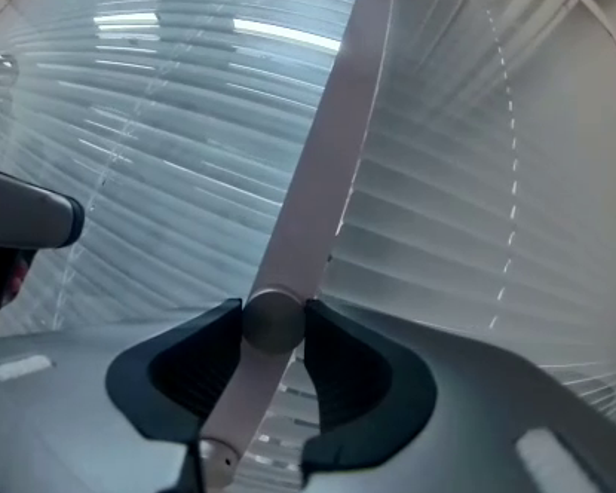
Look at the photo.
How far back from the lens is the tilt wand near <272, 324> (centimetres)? 10.9
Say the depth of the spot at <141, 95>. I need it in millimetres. 137
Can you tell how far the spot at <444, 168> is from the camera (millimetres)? 158
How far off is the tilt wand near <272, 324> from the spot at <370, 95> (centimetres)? 13.1
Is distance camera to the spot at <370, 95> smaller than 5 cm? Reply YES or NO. NO.
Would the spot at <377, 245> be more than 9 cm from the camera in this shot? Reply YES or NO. YES.
